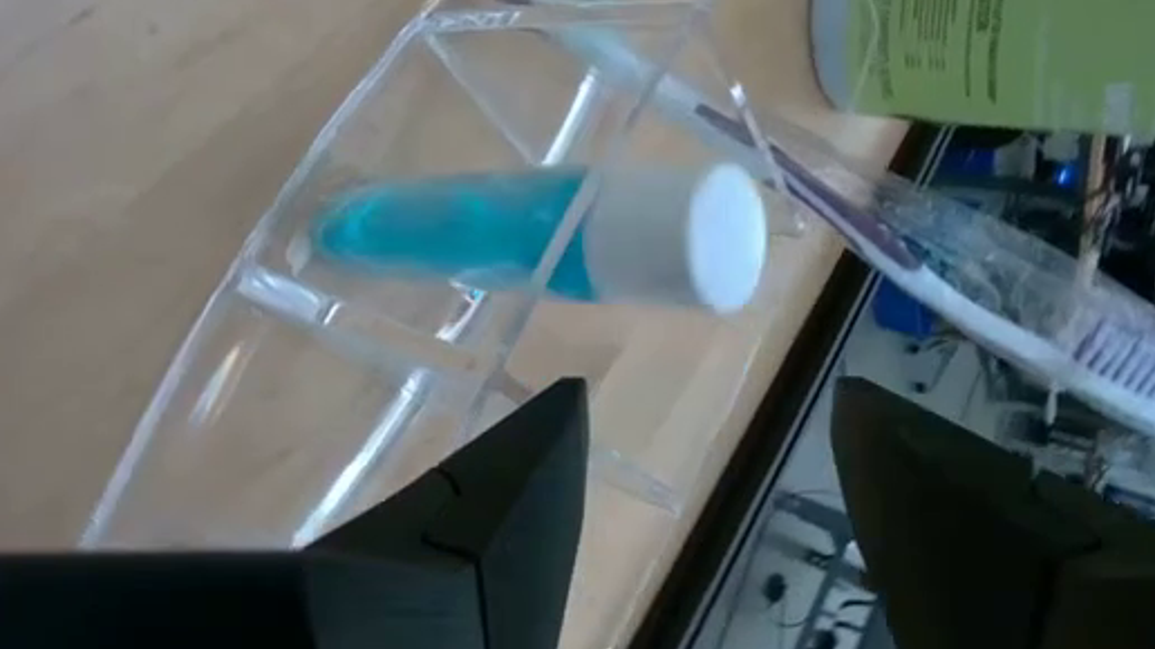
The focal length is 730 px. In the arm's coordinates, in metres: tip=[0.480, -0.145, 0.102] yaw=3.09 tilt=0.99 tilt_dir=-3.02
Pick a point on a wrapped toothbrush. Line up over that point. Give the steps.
Wrapped toothbrush: pixel (994, 332)
Where the gripper would land: (327, 312)
Error right in the picture ≈ 0.081 m
Error up in the picture ≈ -0.003 m
Picture right, in the arm's axes = (cos(yaw), sin(yaw)) = (cos(3.09), sin(3.09)) = (-0.999, 0.052)
Picture up, in the arm's axes = (-sin(yaw), cos(yaw)) = (-0.052, -0.999)
Move = error right × picture right + error up × picture up = 0.081 × (-0.999, 0.052) + (-0.003) × (-0.052, -0.999) = (-0.081, 0.007) m
Goal = tip + move = (0.480, -0.145) + (-0.081, 0.007) = (0.399, -0.138) m
Length of the move = √((-0.081)² + 0.007²) = 0.081 m
Lined up already (within 0.02 m)? 0.081 ≥ 0.02, so no
